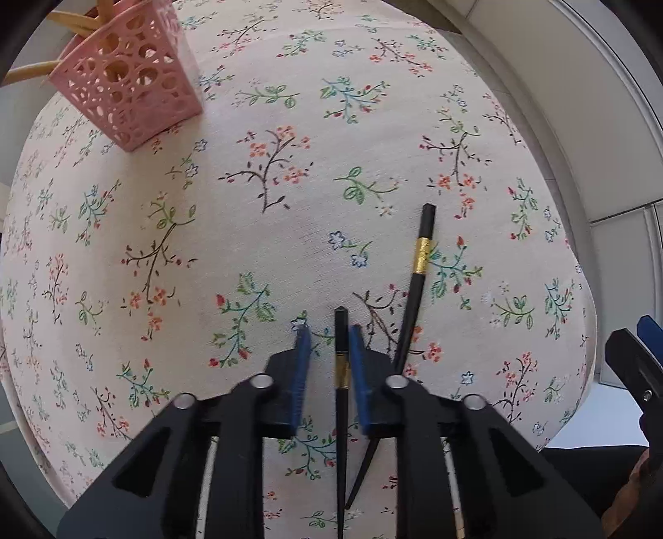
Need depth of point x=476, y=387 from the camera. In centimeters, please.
About 13.1 cm
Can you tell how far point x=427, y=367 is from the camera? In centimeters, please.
About 13.0 cm
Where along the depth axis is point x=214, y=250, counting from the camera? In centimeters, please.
About 12.8 cm
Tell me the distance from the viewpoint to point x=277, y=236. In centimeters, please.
About 13.1 cm
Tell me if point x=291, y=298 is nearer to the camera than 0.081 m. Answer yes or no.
No
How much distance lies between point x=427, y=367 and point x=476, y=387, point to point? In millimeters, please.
About 42 mm
